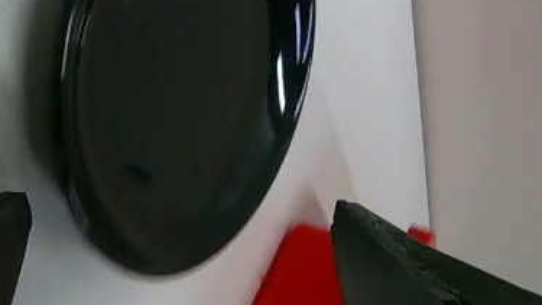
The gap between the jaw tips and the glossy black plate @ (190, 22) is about 70 mm.
